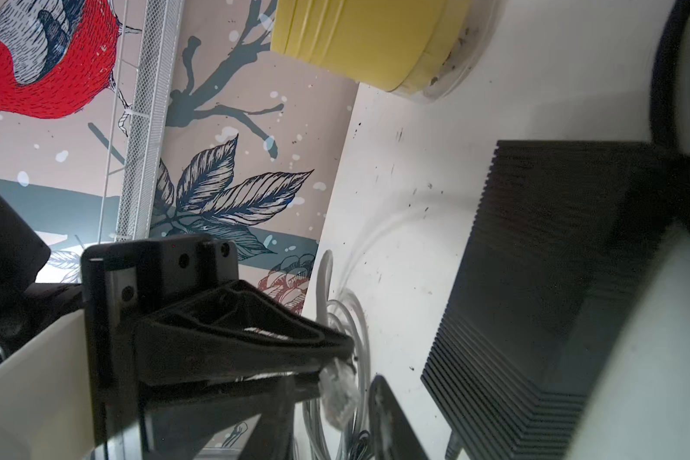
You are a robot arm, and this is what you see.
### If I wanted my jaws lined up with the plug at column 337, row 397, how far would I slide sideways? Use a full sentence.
The lateral shift required before the jaws line up with the plug at column 337, row 397 is 0.3 cm to the right.

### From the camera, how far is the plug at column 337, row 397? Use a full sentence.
The camera depth at the plug at column 337, row 397 is 9.8 cm.

